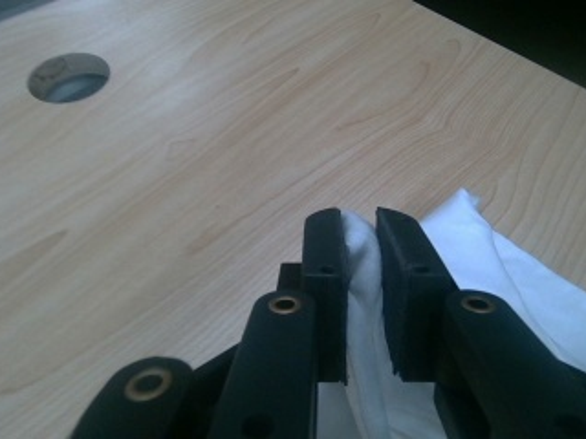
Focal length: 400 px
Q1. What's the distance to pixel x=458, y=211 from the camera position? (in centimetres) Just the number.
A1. 18.3

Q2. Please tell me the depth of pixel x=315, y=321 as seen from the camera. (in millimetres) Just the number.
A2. 70

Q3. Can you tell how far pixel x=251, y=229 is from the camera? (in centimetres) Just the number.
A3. 20.7

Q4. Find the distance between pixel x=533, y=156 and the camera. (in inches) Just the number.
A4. 9.4

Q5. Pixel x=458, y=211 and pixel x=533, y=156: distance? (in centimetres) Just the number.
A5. 9.7

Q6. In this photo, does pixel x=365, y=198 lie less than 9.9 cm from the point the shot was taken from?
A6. no

